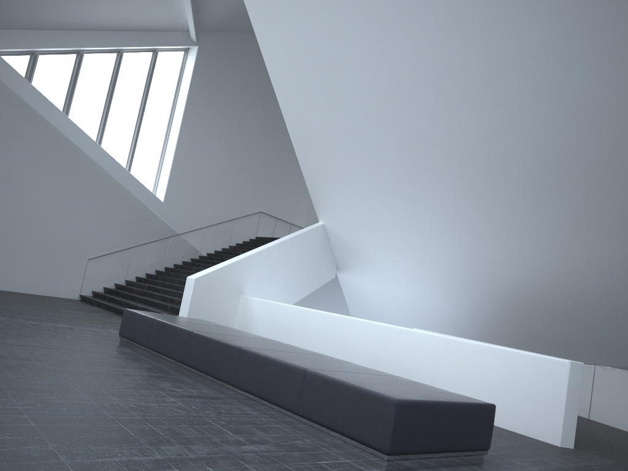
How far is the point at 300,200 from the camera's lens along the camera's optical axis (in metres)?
25.6

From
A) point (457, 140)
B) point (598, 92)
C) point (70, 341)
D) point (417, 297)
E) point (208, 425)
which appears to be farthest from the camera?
point (417, 297)

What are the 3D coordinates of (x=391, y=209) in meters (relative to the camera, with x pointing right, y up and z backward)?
(1.87, 0.63, -13.12)

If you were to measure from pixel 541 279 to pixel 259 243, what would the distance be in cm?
1299

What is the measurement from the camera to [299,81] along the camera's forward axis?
500 inches

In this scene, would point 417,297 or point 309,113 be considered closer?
point 309,113

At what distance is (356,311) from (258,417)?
14514 millimetres

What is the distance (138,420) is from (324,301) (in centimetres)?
1961

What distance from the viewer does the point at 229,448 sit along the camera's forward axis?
4.13m

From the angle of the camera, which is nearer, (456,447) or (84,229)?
(456,447)

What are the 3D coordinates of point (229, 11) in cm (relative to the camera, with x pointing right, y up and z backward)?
(-302, 798, -1936)

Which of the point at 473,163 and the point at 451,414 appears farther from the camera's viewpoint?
the point at 473,163

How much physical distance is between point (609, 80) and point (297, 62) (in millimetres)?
7043

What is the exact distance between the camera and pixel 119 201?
17584 millimetres

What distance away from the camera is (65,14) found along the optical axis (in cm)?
1493

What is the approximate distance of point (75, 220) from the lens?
16382 mm

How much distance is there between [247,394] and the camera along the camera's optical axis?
5.80 m

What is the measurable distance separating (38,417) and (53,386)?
1133 mm

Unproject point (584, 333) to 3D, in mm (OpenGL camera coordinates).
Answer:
(5178, -1875, -10424)

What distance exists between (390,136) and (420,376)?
16.4 feet

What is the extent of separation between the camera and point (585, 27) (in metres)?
6.69

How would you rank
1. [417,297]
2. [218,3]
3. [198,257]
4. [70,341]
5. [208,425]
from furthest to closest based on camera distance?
[198,257] > [218,3] > [417,297] > [70,341] > [208,425]

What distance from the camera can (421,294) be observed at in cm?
1472
